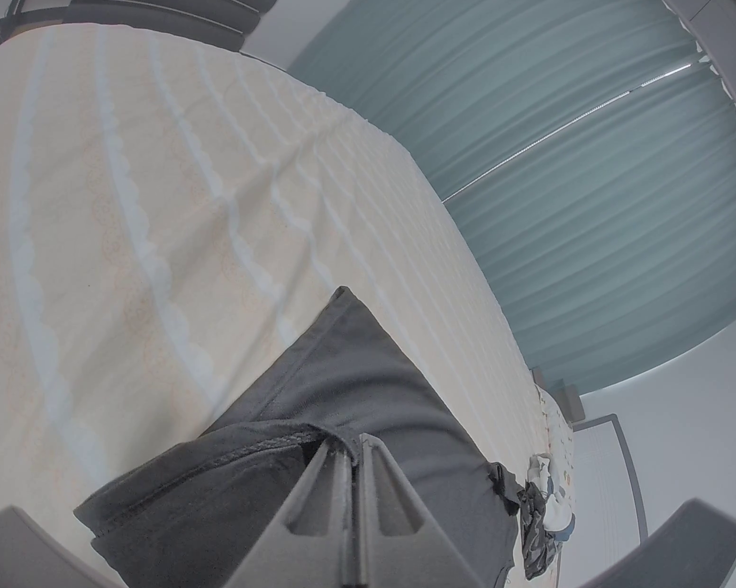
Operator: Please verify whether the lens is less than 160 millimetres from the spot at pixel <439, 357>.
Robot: No.
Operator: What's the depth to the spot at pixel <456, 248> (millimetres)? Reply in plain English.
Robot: From the viewpoint of this photo, the spot at pixel <456, 248> is 896 millimetres away.
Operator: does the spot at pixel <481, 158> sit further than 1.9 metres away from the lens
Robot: No.
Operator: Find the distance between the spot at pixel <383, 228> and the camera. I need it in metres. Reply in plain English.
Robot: The depth of the spot at pixel <383, 228> is 0.417 metres.
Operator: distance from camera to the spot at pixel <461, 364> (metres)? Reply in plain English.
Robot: The spot at pixel <461, 364> has a depth from the camera of 0.426 metres.
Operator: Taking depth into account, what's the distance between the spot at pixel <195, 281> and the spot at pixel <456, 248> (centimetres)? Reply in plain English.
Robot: Straight-line distance, the spot at pixel <195, 281> to the spot at pixel <456, 248>: 89.2 centimetres.
